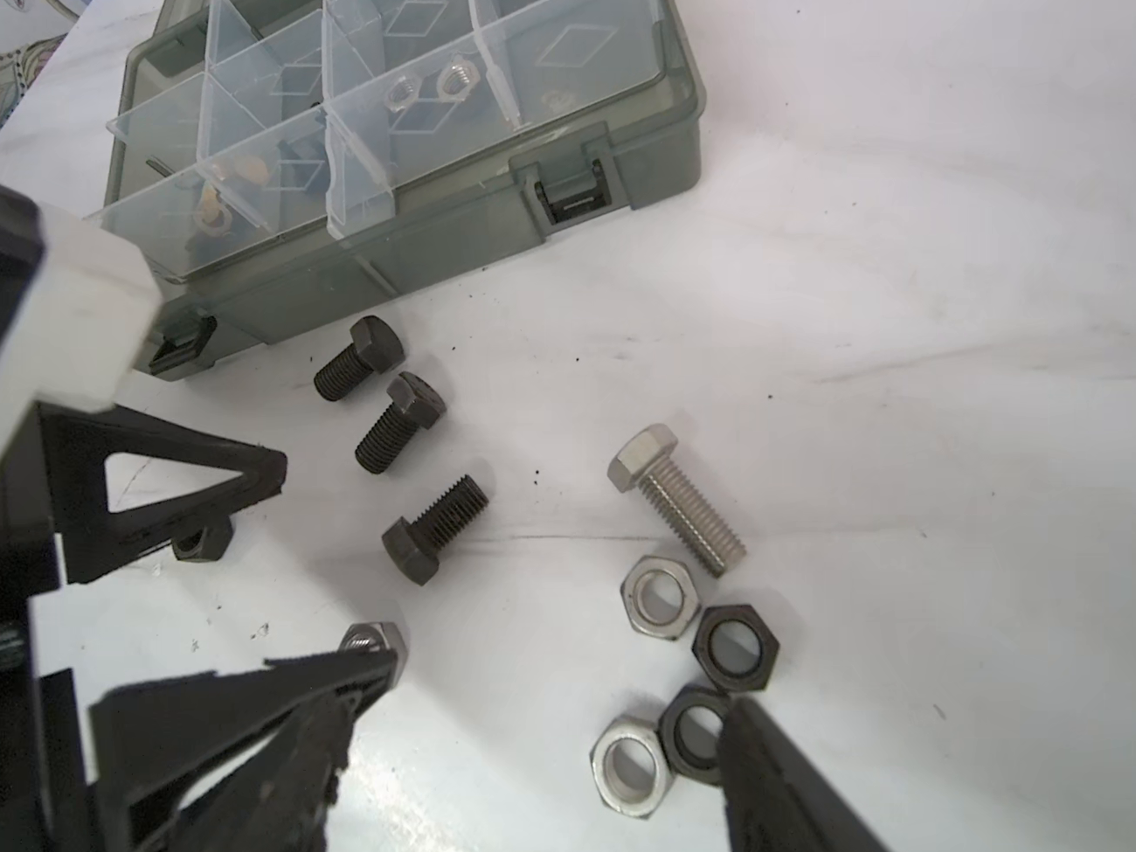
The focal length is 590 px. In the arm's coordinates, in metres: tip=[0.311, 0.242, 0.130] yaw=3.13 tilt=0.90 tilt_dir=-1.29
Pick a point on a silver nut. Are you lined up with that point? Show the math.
Silver nut: pixel (652, 622)
Going straight down, the gripper lands at: (635, 685)
Offset right in the picture ≈ 0.009 m
Offset up in the picture ≈ 0.018 m
Picture right, in the arm's axes = (cos(yaw), sin(yaw)) = (cos(3.13), sin(3.13)) = (-1.000, 0.012)
Picture up, in the arm's axes = (-sin(yaw), cos(yaw)) = (-0.012, -1.000)
Move = offset right × picture right + offset up × picture up = 0.009 × (-1.000, 0.012) + 0.018 × (-0.012, -1.000) = (-0.009, -0.018) m
Goal = tip + move = (0.311, 0.242) + (-0.009, -0.018) = (0.302, 0.224) m
Distance to move = √((-0.009)² + (-0.018)²) = 0.02012 m
Lined up (within 0.02 m)? 0.02012 ≥ 0.02, so no
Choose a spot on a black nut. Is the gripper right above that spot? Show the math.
Black nut: pixel (739, 669)
Going straight down, the gripper lands at: (635, 685)
Offset right in the picture ≈ 0.035 m
Offset up in the picture ≈ 0.004 m
Picture right, in the arm's axes = (cos(yaw), sin(yaw)) = (cos(3.13), sin(3.13)) = (-1.000, 0.012)
Picture up, in the arm's axes = (-sin(yaw), cos(yaw)) = (-0.012, -1.000)
Move = offset right × picture right + offset up × picture up = 0.035 × (-1.000, 0.012) + 0.004 × (-0.012, -1.000) = (-0.035, -0.004) m
Goal = tip + move = (0.311, 0.242) + (-0.035, -0.004) = (0.276, 0.238) m
Distance to move = √((-0.035)² + (-0.004)²) = 0.035 m
Lined up (within 0.02 m)? 0.035 ≥ 0.02, so no
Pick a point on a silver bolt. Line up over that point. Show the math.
Silver bolt: pixel (646, 469)
Going straight down, the gripper lands at: (635, 685)
Offset right in the picture ≈ 0.012 m
Offset up in the picture ≈ 0.063 m
Picture right, in the arm's axes = (cos(yaw), sin(yaw)) = (cos(3.13), sin(3.13)) = (-1.000, 0.012)
Picture up, in the arm's axes = (-sin(yaw), cos(yaw)) = (-0.012, -1.000)
Move = offset right × picture right + offset up × picture up = 0.012 × (-1.000, 0.012) + 0.063 × (-0.012, -1.000) = (-0.013, -0.063) m
Goal = tip + move = (0.311, 0.242) + (-0.013, -0.063) = (0.298, 0.179) m
Distance to move = √((-0.013)² + (-0.063)²) = 0.064 m
Lined up before the move (within 0.02 m)? 0.064 ≥ 0.02, so no
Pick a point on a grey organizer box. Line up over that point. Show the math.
Grey organizer box: pixel (413, 83)
Going straight down, the gripper lands at: (635, 685)
Offset right in the picture ≈ -0.067 m
Offset up in the picture ≈ 0.220 m
Picture right, in the arm's axes = (cos(yaw), sin(yaw)) = (cos(3.13), sin(3.13)) = (-1.000, 0.012)
Picture up, in the arm's axes = (-sin(yaw), cos(yaw)) = (-0.012, -1.000)
Move = offset right × picture right + offset up × picture up = -0.067 × (-1.000, 0.012) + 0.220 × (-0.012, -1.000) = (0.064, -0.221) m
Goal = tip + move = (0.311, 0.242) + (0.064, -0.221) = (0.375, 0.021) m
Distance to move = √(0.064² + (-0.221)²) = 0.230 m
Lined up before the move (within 0.02 m)? 0.230 ≥ 0.02, so no
